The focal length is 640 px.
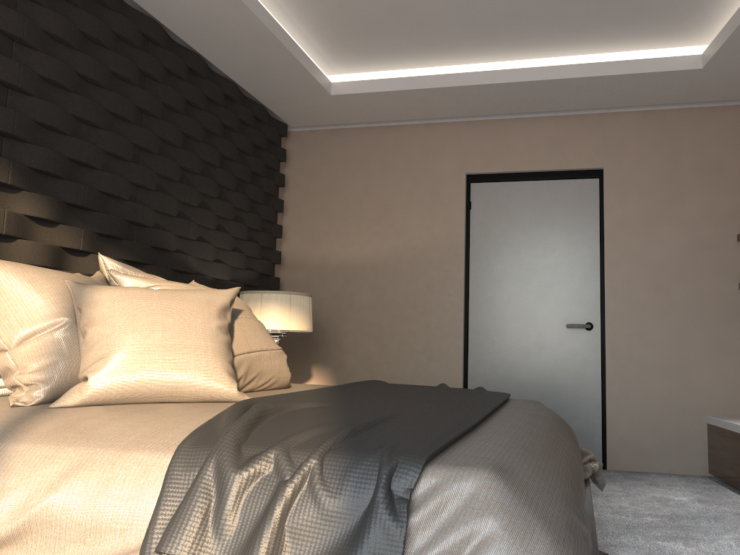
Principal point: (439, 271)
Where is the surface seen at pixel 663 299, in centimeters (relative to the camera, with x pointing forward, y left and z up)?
(434, -153, -19)

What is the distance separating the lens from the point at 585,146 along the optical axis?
4.58m

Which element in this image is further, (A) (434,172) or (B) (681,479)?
(A) (434,172)

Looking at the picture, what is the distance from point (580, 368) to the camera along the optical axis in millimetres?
4450

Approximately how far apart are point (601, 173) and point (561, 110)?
0.55m

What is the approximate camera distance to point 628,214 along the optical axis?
14.6 ft

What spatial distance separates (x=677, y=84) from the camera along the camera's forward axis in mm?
4071

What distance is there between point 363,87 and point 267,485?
3.49 metres

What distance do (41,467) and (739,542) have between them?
2614mm

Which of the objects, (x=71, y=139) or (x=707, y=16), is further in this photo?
(x=707, y=16)

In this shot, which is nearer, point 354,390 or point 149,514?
point 149,514

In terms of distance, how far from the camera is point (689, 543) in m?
2.67

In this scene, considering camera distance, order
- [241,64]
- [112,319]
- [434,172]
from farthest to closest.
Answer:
[434,172] > [241,64] > [112,319]

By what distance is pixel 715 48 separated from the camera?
11.9ft

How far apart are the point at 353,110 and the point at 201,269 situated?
1632 mm

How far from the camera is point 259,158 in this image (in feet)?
15.0

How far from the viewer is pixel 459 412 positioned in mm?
1765

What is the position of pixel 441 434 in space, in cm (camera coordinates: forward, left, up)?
(143, 0, -37)

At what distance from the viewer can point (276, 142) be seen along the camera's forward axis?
476 centimetres

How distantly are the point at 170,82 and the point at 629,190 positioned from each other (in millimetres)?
3028

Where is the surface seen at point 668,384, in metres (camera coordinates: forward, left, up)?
(4.26, -1.53, -0.76)

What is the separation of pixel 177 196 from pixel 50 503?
8.25ft

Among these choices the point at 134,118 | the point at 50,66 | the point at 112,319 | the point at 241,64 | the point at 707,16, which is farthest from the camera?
the point at 241,64
